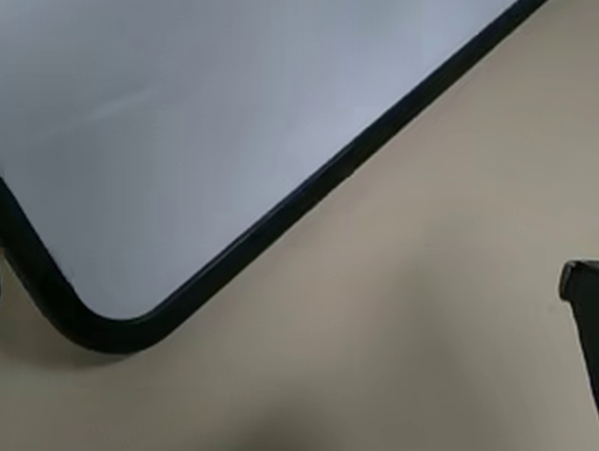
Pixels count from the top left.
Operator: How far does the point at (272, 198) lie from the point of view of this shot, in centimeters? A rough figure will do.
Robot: 14 cm
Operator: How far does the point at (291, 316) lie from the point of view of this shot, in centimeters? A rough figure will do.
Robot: 14 cm
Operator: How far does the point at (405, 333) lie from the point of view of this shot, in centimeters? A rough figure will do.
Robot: 14 cm
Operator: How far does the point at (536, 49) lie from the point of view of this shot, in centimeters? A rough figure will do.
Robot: 18 cm
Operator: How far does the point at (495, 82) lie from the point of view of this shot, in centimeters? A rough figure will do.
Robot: 17 cm
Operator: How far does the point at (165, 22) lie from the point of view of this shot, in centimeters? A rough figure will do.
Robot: 13 cm
